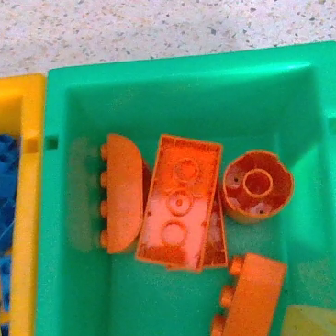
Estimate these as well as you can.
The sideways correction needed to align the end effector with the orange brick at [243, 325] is 4.8 centimetres right.
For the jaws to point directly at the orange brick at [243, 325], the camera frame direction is down.
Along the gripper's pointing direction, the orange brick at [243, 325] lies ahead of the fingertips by 5.2 centimetres.
